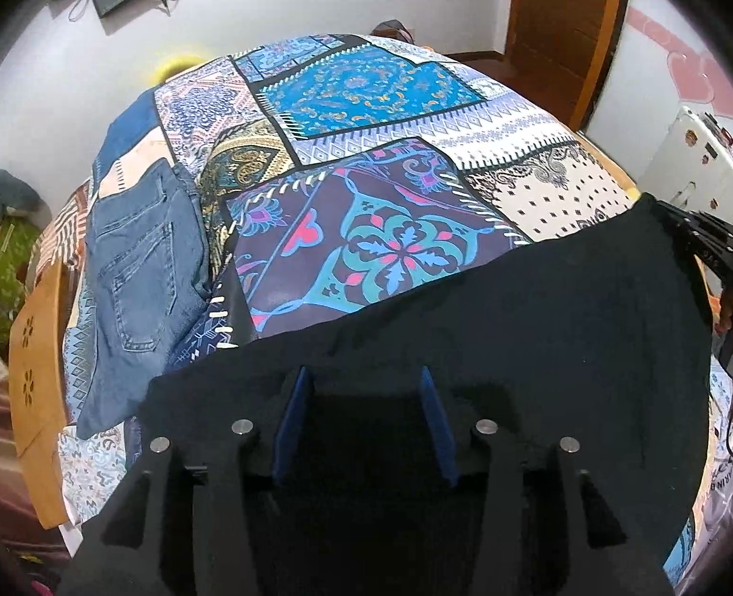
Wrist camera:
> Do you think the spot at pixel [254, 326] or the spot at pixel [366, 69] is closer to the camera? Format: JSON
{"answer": "spot at pixel [254, 326]"}
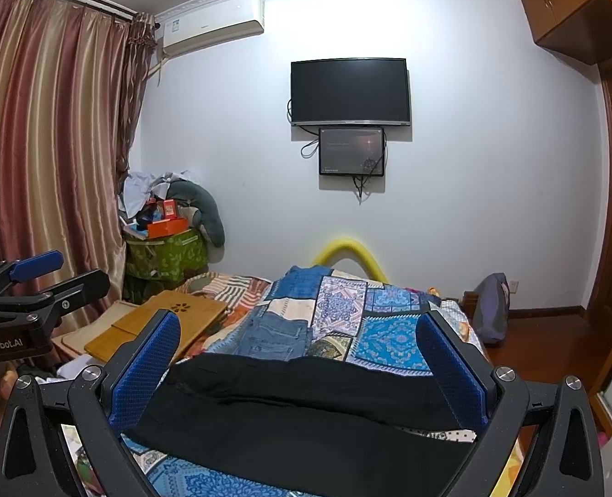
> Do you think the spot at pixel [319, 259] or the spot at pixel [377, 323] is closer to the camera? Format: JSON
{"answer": "spot at pixel [377, 323]"}
